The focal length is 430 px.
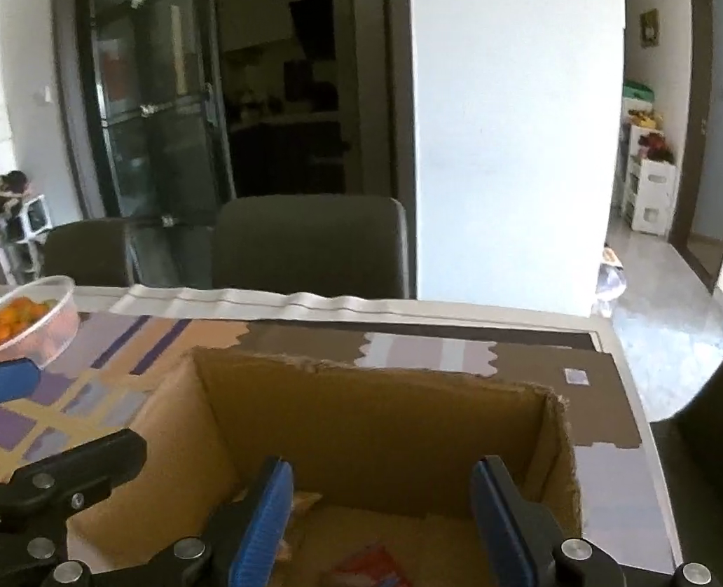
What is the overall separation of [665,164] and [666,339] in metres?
1.752

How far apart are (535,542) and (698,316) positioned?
255.9cm

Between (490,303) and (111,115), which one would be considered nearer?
(490,303)

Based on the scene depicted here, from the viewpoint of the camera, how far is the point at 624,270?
7.816 feet

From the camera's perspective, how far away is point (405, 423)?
9.90 inches

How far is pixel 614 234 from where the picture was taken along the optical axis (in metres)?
2.911

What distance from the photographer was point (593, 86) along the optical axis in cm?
100.7

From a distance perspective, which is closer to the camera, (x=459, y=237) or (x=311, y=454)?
(x=311, y=454)

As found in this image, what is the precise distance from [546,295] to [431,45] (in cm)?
87.8

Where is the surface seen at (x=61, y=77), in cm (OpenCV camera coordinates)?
(-135.3, -103.0, 142.6)

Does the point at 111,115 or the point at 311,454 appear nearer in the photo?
the point at 311,454

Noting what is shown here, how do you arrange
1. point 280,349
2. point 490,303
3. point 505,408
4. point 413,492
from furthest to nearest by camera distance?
point 490,303 > point 280,349 > point 413,492 > point 505,408

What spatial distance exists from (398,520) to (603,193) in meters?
1.207

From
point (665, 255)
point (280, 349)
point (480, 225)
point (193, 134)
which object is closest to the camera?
point (280, 349)

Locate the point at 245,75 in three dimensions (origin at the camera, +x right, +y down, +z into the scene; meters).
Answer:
(-1.020, -1.940, 3.363)

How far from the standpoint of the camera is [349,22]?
1.335 m

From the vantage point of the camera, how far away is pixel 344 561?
0.886ft

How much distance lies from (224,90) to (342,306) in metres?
1.258

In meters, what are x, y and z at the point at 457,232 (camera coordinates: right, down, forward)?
(0.302, -0.198, 1.338)

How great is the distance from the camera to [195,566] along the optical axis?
6.5 cm

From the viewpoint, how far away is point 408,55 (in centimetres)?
111.6

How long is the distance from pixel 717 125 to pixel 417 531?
11.589 ft

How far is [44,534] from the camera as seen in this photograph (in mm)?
75
